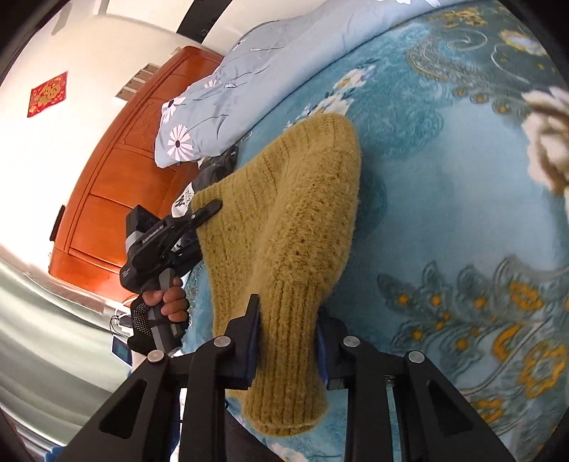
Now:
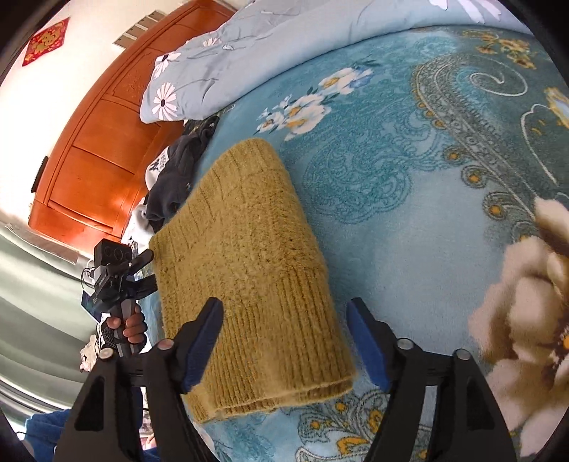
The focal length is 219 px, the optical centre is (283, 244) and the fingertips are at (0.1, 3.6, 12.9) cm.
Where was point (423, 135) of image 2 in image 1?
[433, 88]
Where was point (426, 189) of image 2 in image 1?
[453, 115]
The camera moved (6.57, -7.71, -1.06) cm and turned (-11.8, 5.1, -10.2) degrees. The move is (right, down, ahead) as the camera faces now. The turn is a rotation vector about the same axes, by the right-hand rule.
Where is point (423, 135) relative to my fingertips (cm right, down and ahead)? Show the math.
Match in image 1: (433, 88)
Lens distortion: too large to triangulate
Estimated depth ≈ 14.1 cm
Right of the camera ≈ 12.0 cm
Down from the camera ≈ -9.4 cm
From the fingertips = (right, down, depth) − fingertips = (12.0, -9.4, 14.1) − (0.1, 3.6, 12.9) = (11.9, -13.0, 1.2) cm
Would the fingertips close on that exact spot? no
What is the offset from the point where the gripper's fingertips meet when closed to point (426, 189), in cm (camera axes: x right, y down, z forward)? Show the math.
Match in image 1: (453, 115)
Lens distortion: too large to triangulate
Estimated depth ≈ 13.0 cm
Right of the camera ≈ 10.4 cm
Down from the camera ≈ -4.0 cm
From the fingertips = (right, down, depth) − fingertips = (10.4, -4.0, 13.0) − (0.1, 3.6, 12.9) = (10.3, -7.6, 0.1) cm
Would the fingertips close on that exact spot? no
